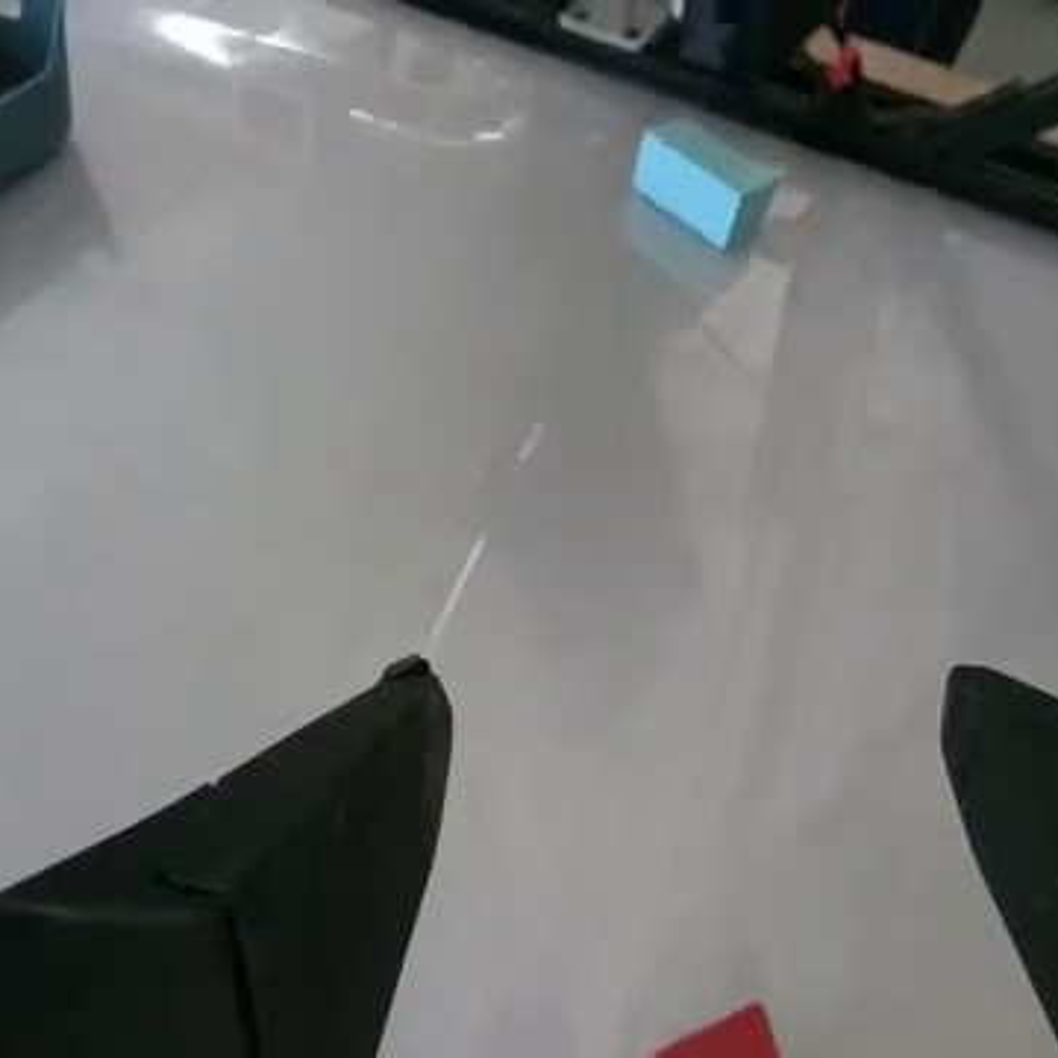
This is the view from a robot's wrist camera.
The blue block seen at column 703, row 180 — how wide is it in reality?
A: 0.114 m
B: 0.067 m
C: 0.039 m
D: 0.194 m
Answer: C
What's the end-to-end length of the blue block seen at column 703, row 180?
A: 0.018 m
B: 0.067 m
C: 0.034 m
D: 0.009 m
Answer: B
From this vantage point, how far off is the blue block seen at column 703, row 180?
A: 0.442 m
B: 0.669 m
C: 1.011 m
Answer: A
